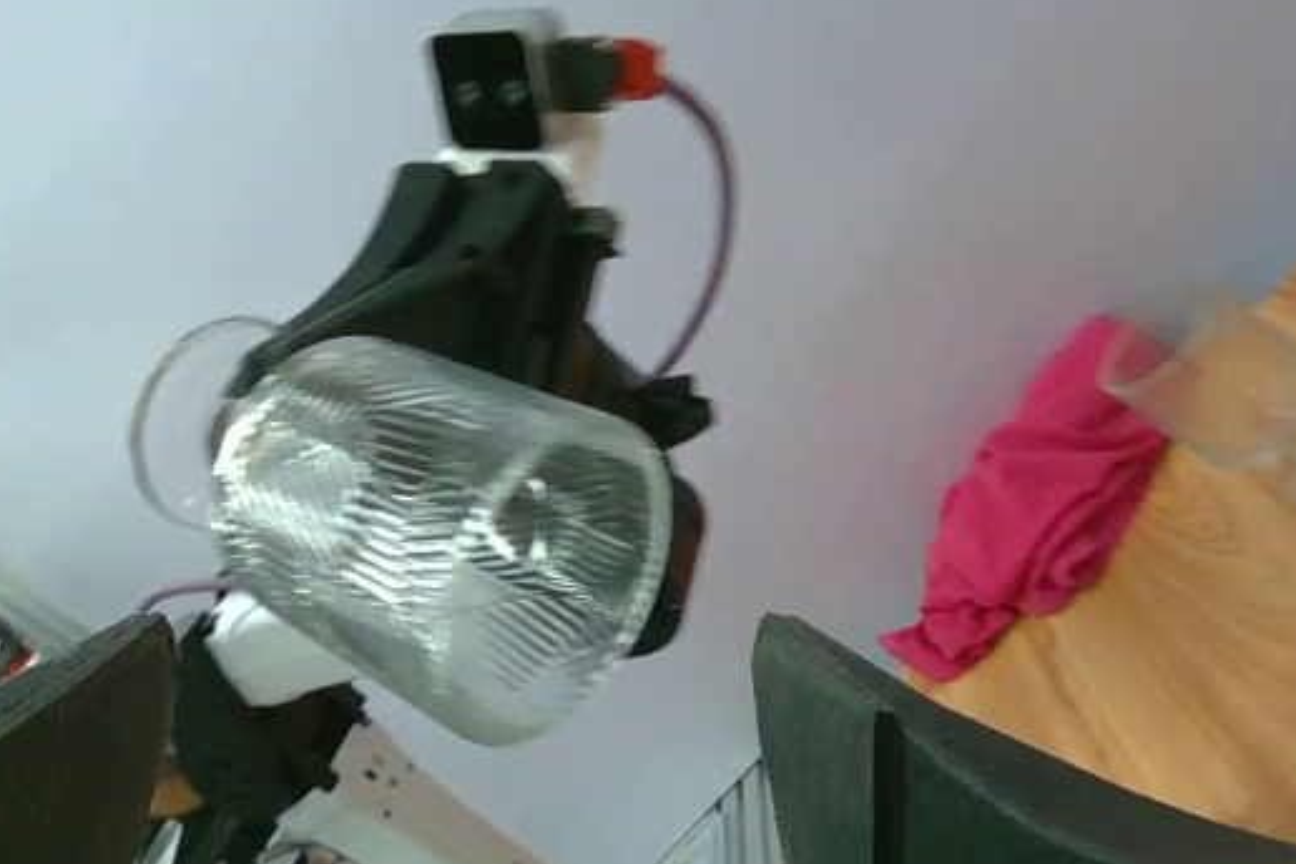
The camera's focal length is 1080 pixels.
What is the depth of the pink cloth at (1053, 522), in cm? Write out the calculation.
True span ≈ 11.1 cm
Edges: (972, 465), (1106, 559)
Span in the image = √((1106 − 972)² + (559 − 465)²) = 164 px
Distance = focal length × true span / span in the image = 1080 × 11.1 / 164 = 73.1 cm
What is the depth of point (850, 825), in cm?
10.8
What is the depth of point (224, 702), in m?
0.545
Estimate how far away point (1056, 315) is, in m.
0.754
